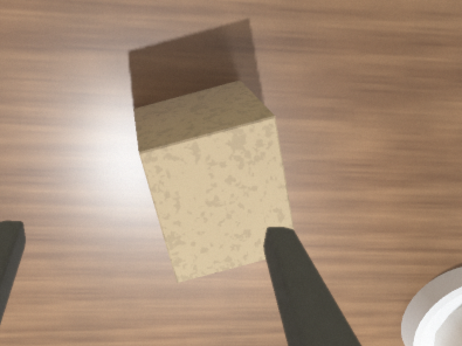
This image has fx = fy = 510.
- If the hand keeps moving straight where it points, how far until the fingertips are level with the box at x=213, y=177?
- 9.2 cm
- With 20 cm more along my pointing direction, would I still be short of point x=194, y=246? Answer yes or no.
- no
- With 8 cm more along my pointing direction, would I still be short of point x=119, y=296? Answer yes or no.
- yes
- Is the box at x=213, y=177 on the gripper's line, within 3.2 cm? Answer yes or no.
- no
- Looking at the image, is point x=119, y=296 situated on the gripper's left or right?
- left
